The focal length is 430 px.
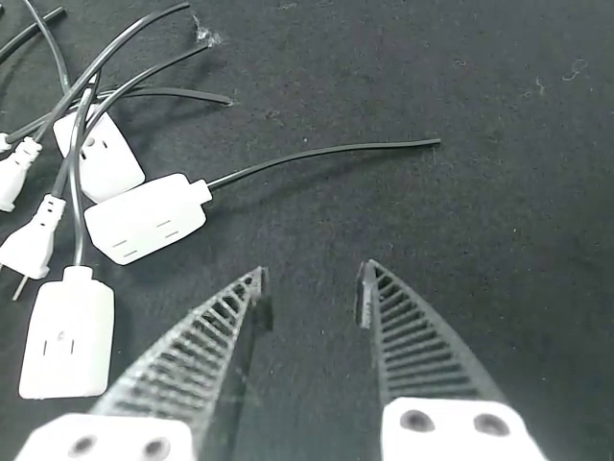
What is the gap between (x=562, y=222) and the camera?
22.5 cm

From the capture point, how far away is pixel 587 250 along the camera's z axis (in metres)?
0.219

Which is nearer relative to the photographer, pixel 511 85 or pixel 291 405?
pixel 291 405

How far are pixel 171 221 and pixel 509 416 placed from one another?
0.163 meters

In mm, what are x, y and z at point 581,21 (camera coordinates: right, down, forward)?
(178, -130, 277)

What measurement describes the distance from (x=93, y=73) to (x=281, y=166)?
116mm

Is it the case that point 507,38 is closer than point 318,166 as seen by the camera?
No

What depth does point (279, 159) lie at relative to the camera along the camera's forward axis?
0.233 m

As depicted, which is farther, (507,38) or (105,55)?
(507,38)

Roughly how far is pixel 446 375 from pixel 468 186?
6.16 inches

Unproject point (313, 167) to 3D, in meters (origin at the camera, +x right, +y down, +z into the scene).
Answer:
(0.006, -0.032, 0.239)

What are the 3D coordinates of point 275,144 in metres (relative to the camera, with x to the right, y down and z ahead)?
(-0.015, -0.046, 0.246)

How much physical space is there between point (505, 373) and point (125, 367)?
0.172 metres

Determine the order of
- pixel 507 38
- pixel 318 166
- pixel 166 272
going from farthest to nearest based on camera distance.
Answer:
pixel 507 38
pixel 318 166
pixel 166 272

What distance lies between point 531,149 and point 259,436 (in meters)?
0.204

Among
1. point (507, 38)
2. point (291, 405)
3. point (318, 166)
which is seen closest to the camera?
point (291, 405)

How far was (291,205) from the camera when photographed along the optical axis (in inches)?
9.08

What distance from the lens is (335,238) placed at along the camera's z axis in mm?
223

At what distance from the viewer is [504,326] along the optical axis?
0.205m

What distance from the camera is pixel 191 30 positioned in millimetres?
279

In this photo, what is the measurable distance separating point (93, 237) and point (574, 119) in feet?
0.858

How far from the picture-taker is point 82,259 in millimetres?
205

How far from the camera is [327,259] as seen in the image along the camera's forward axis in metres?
0.218
